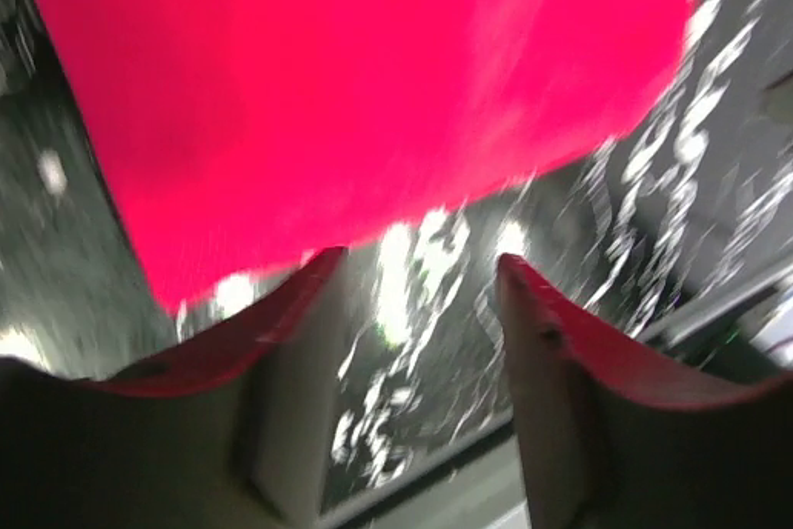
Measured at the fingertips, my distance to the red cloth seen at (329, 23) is 7 cm.
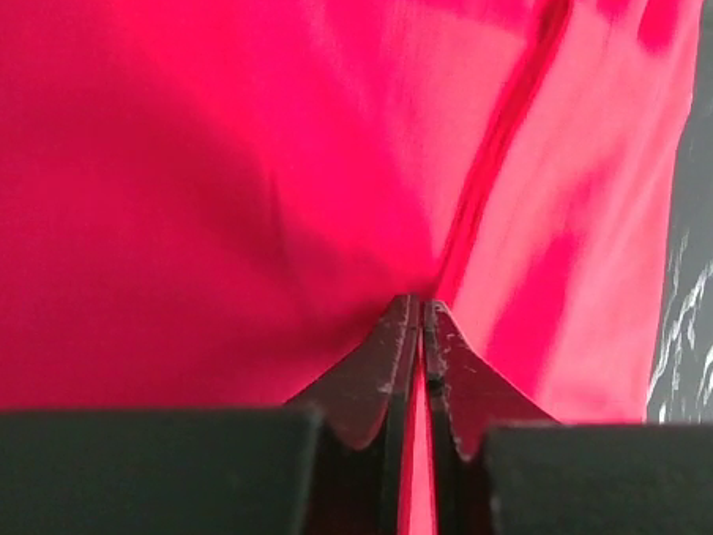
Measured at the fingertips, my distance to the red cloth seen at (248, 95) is 7 cm.
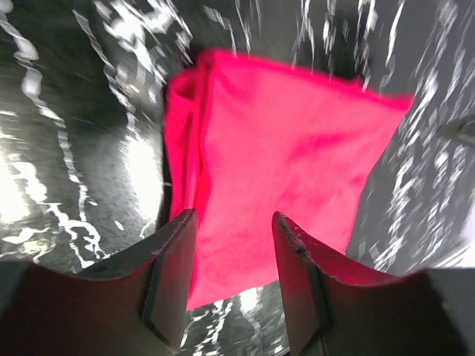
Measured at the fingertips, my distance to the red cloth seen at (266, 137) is 10 cm.
